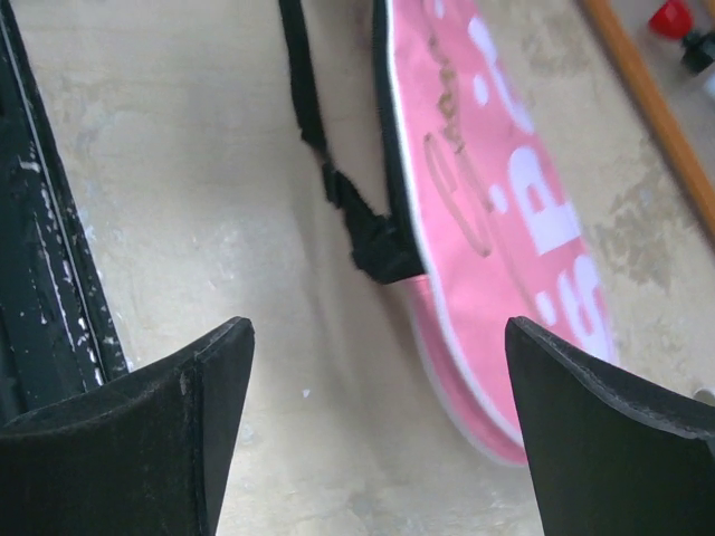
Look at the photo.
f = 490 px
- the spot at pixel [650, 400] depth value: 8.0 cm
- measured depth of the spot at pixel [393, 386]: 34.1 cm
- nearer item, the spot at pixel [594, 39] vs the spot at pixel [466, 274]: The spot at pixel [466, 274]
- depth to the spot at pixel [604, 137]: 45.5 cm
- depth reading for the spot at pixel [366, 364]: 34.1 cm
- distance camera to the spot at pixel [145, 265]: 32.6 cm
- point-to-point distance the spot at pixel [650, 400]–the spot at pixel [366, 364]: 26.8 cm
